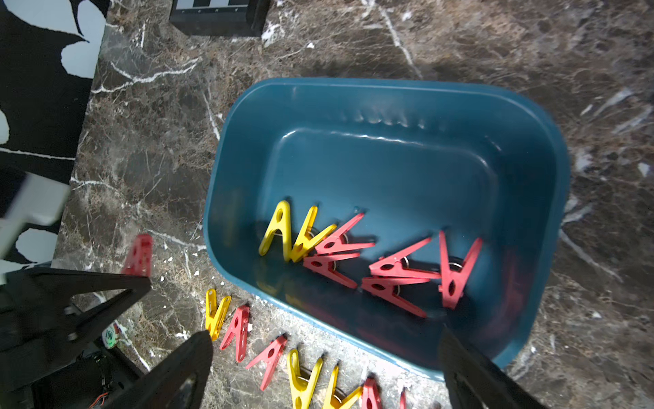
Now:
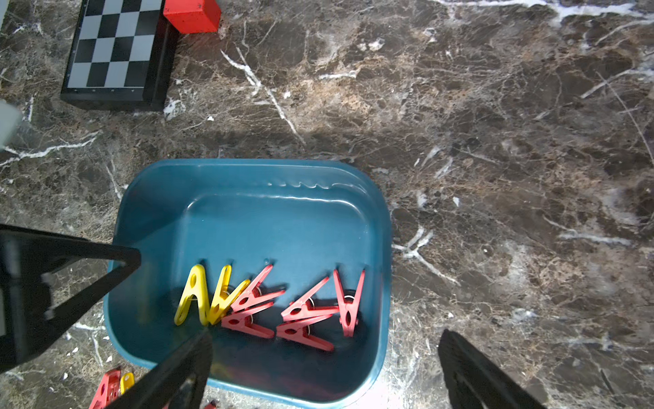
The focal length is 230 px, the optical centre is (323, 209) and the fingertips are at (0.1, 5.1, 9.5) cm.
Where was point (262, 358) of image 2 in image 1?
[342, 304]
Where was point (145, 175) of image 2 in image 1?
[248, 95]
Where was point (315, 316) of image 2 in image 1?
[409, 277]
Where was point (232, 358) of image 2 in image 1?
[311, 297]
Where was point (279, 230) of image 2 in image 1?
[375, 177]
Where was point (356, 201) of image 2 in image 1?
[486, 151]
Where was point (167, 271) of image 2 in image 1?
[254, 202]
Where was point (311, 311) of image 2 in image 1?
[405, 271]
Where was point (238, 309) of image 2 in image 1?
[322, 252]
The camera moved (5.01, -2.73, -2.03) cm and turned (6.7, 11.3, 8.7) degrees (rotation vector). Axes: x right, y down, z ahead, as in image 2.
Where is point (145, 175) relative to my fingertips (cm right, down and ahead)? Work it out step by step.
Same point in image 1: (248, 95)
Lens distortion: small, but non-square pixels can throw off triangulation
Estimated depth ~ 21.1 cm
Right of the camera = (x - centre x) * depth / focal length = (145 - 323) * 21.1 / 230 = -16.3 cm
Down from the camera = (y - centre y) * depth / focal length = (175 - 209) * 21.1 / 230 = -3.1 cm
From the fingertips = (right, down, depth) - fingertips = (-16.3, -3.1, 21.1) - (0.1, 5.1, 9.5) = (-16.4, -8.2, 11.6) cm
Between the fingers? no
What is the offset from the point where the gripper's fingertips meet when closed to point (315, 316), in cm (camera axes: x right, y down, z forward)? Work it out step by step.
Same point in image 1: (409, 277)
Lens distortion: small
Corrected for the turn = (409, 277) rotated by (-6.7, -11.3, -8.7) degrees = (374, 292)
Parallax in x = 374 - 315 = 59 px
Pixels from centre = 374 - 323 = 51 px
Depth = (focal length * move right - pixels from centre * move ahead) / parallax = (230 * 5.01 - 51 * (-2.03)) / 59 = (1152.3 - (-103.53)) / 59 = 1255.83 / 59 = 21.3 cm
Right of the camera ~ -0.7 cm
Down from the camera ~ 9.1 cm
From the fingertips = (right, down, depth) - fingertips = (-0.7, 9.1, 21.3) - (0.1, 5.1, 9.5) = (-0.8, 4.0, 11.8) cm
Between the fingers? no
